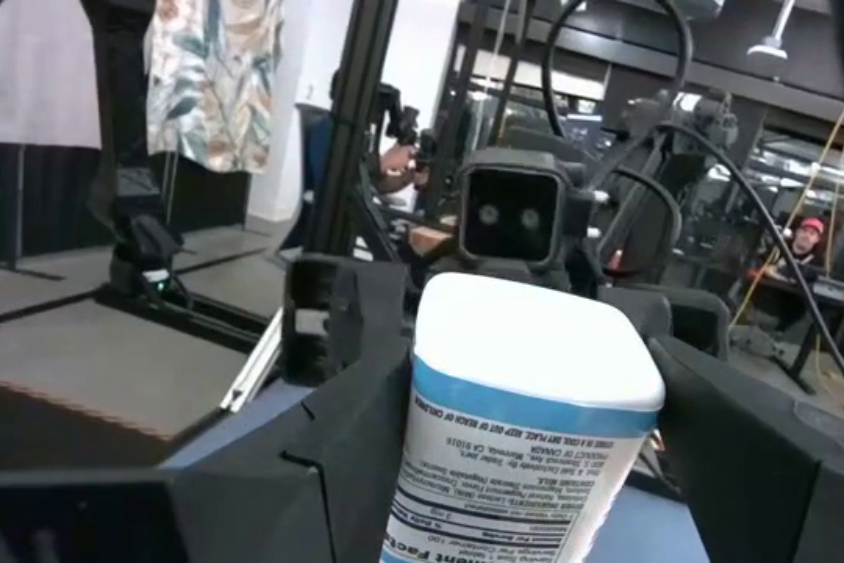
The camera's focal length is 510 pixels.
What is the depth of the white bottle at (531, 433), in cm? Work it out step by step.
Real span ~ 4.2 cm
Endpoints: (408, 415), (639, 450)
Span in pixels = sqrt((639 - 408)**2 + (450 - 415)**2) = 234 px
Depth = focal length * real span / span in pixels = 510 * 4.2 / 234 = 9.2 cm
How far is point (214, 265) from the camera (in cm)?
322.5
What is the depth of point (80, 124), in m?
2.678
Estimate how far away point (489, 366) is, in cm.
8.5
